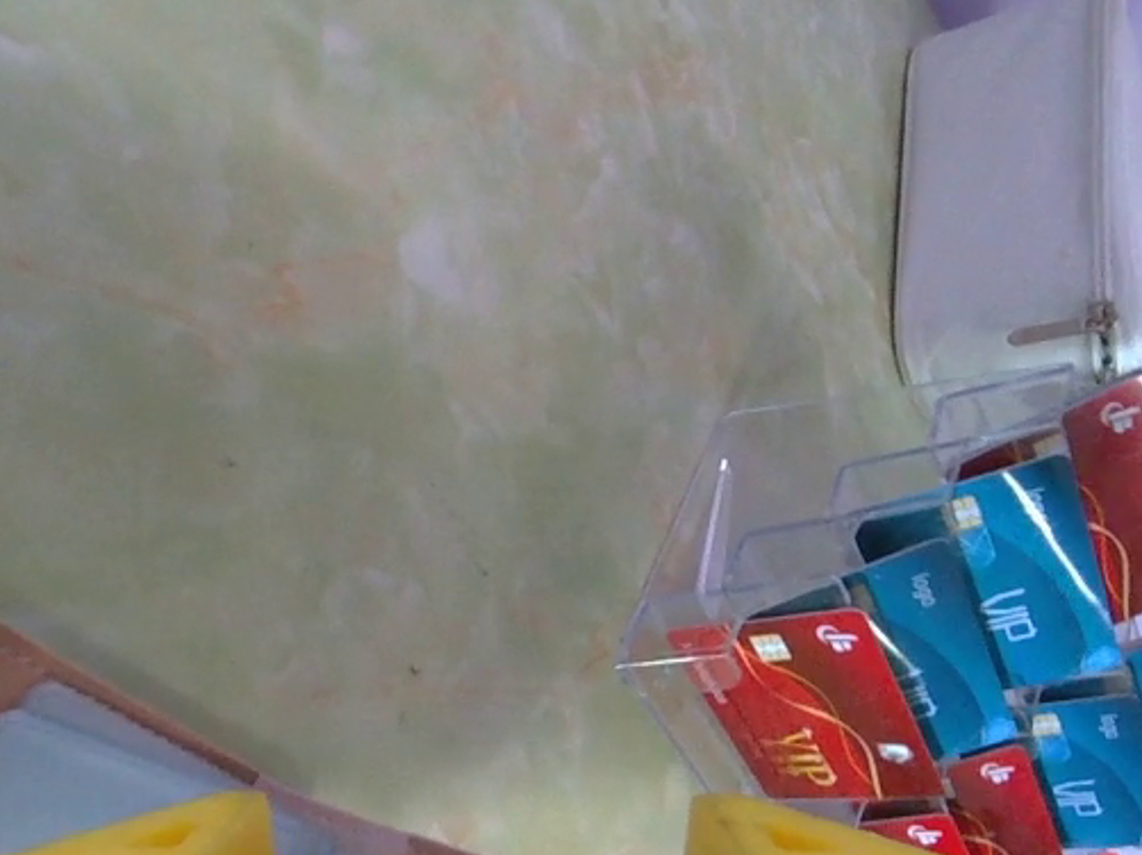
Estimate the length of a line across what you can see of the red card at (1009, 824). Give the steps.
Real size ≈ 2.6 cm
Edge pixels: (966, 840), (1048, 811)
Size in the image = √((1048 − 966)² + (840 − 811)²) = 87 px
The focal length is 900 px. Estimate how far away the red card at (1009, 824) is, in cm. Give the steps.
Distance = focal length × real size ÷ size in the image = 900 × 2.6 ÷ 87 = 26.9 cm
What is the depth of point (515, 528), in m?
0.21
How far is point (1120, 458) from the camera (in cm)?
23.8
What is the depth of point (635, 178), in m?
0.27
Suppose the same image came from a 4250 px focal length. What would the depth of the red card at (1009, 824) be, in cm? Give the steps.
Distance = focal length × real size ÷ size in the image = 4250 × 2.6 ÷ 87 = 127.0 cm
